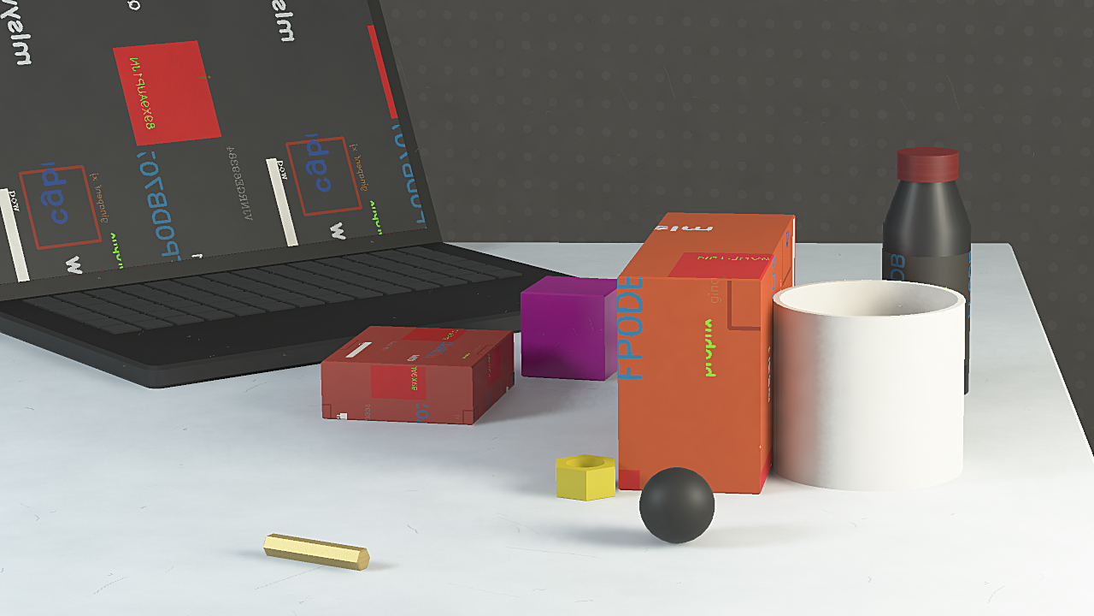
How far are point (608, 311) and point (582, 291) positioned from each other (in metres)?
0.02

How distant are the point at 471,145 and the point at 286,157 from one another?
2.16m

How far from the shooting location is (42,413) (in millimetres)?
1533

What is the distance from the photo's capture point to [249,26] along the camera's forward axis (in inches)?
74.22

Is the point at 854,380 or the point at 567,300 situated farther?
the point at 567,300

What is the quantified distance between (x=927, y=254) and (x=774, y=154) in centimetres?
237.7

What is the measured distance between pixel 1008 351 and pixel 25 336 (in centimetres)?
52.8

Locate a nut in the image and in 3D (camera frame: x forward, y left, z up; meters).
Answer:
(585, 477), at (1.357, -0.017, -0.074)

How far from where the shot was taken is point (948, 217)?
1.52 m

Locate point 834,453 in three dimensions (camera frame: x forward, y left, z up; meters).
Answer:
(1.371, -0.126, -0.064)

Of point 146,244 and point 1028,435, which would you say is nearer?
point 1028,435

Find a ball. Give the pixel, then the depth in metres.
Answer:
[677, 505], 1.276 metres

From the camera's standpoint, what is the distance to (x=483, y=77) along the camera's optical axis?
4009 mm

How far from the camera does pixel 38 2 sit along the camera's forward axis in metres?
1.81

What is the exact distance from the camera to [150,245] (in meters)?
1.81

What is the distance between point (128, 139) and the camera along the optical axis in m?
1.82

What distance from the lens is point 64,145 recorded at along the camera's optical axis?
1.80 meters

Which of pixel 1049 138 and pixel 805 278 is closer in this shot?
pixel 805 278

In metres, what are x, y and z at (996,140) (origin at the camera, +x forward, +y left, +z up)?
(3.793, -0.546, 0.203)
